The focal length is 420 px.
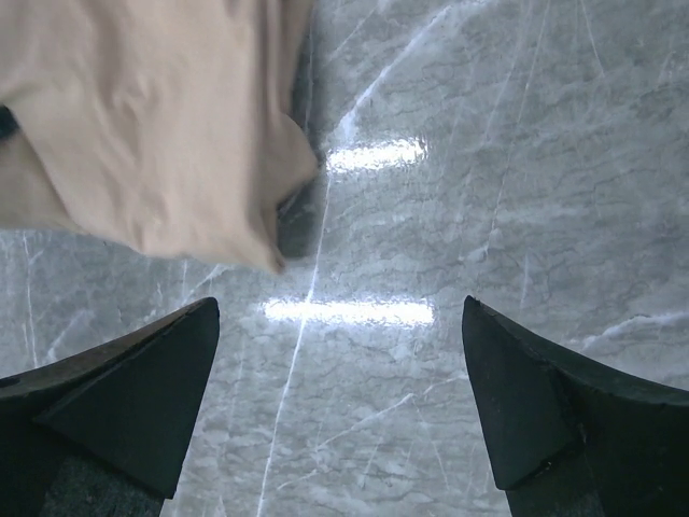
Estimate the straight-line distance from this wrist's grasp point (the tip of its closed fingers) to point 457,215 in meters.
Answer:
0.11

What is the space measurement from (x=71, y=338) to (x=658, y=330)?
0.46m

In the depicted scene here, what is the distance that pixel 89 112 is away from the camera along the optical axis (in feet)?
0.88

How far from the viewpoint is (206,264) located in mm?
312

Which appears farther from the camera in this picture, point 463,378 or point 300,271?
point 300,271

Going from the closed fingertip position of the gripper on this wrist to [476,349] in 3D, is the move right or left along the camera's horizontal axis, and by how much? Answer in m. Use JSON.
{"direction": "right", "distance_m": 0.044}

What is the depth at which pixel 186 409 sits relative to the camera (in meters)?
0.12

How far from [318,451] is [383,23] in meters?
0.28

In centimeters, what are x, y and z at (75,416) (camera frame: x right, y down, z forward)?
(-4.9, 2.8, 7.4)

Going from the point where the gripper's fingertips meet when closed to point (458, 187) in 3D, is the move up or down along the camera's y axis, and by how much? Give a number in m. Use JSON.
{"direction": "up", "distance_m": 0.056}

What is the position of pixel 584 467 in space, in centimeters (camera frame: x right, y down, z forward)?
(3.9, 3.5, 7.0)

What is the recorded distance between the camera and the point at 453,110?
0.731 ft

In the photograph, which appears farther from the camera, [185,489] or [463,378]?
[185,489]

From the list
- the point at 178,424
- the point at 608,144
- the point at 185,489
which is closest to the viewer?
the point at 178,424

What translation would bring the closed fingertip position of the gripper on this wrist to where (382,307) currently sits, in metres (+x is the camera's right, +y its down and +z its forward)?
(0.024, 0.013, 0.114)

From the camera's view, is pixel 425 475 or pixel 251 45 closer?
pixel 251 45

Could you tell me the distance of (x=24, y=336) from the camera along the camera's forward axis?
16.87 inches

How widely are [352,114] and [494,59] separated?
0.08 meters

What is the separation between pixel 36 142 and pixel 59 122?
0.96 inches

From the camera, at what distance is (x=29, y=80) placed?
26.8 cm

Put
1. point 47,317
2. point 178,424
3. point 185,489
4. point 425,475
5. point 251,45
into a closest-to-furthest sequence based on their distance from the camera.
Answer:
point 178,424 → point 251,45 → point 425,475 → point 185,489 → point 47,317

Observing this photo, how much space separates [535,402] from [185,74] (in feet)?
0.80

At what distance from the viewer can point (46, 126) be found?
27.3cm

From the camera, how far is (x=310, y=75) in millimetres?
250

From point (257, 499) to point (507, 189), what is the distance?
12.13 inches

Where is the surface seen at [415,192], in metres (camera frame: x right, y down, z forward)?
(0.035, -0.036, 0.240)

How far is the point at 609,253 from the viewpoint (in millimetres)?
208
